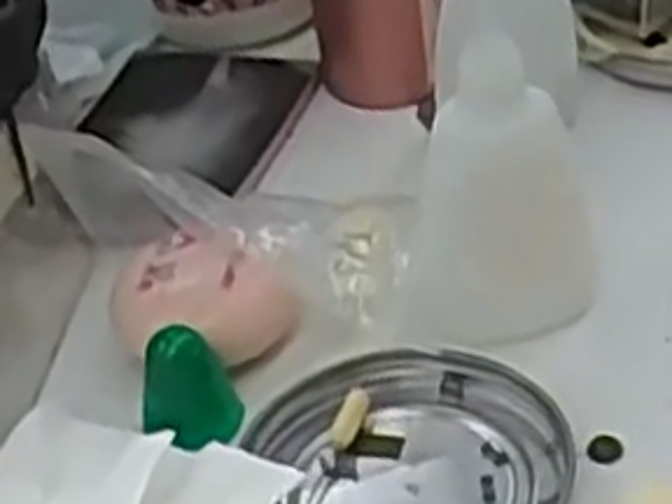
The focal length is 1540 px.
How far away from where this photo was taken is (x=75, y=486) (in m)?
0.367

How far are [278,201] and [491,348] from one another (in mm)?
74

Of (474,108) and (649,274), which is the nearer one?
(474,108)

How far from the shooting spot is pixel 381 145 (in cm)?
48.7

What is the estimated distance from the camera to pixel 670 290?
0.419 m

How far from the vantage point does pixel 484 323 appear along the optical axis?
396 millimetres

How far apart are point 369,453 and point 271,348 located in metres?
0.039

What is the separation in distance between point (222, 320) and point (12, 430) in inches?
2.31

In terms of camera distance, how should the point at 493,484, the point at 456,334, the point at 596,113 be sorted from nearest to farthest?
the point at 493,484, the point at 456,334, the point at 596,113

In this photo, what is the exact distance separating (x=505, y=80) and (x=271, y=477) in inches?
4.36

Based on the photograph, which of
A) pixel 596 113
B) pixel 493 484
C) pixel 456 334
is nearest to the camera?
pixel 493 484

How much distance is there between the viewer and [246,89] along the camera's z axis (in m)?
0.510

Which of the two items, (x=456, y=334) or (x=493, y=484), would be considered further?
(x=456, y=334)

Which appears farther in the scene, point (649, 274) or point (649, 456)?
point (649, 274)

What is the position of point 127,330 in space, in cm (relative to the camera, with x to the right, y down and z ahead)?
(-5.5, 2.1, 41.1)

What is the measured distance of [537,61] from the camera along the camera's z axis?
457 millimetres

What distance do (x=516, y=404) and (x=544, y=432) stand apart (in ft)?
0.036

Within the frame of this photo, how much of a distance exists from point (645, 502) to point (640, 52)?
0.188m

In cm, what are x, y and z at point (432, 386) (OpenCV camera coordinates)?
(2.5, 3.4, 39.1)

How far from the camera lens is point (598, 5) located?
1.662ft

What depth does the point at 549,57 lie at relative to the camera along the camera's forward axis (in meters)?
0.459

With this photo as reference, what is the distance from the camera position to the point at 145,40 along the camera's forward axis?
54.7 cm

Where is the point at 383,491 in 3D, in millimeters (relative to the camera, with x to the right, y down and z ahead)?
(11, 56, 366)
